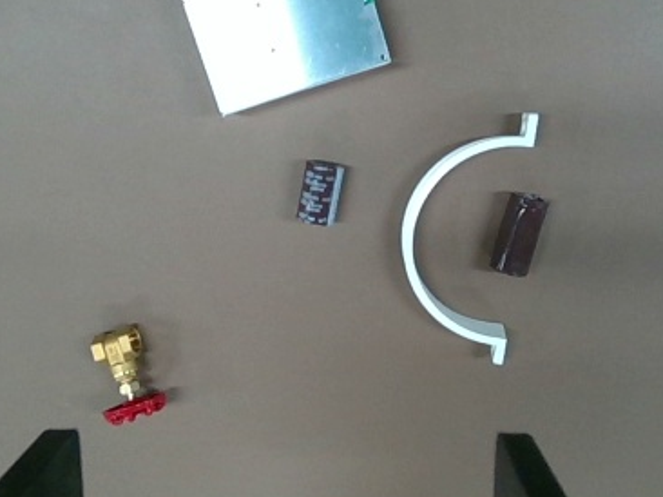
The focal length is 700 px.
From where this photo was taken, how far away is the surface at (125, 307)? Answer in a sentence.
The distance between the lens and the surface at (125, 307) is 59.2 centimetres.

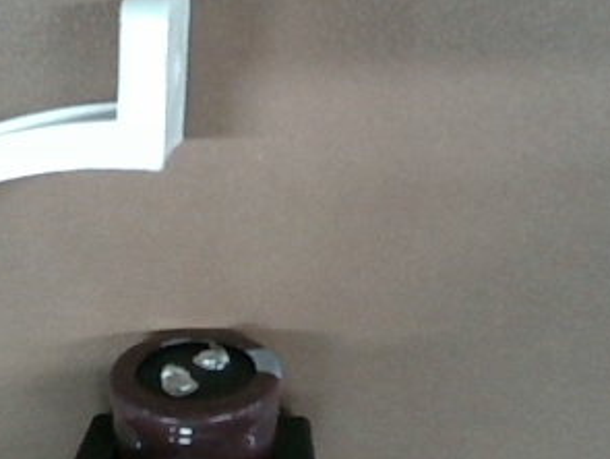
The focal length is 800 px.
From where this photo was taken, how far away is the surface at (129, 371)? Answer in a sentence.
The distance between the lens and the surface at (129, 371) is 14.0 centimetres.

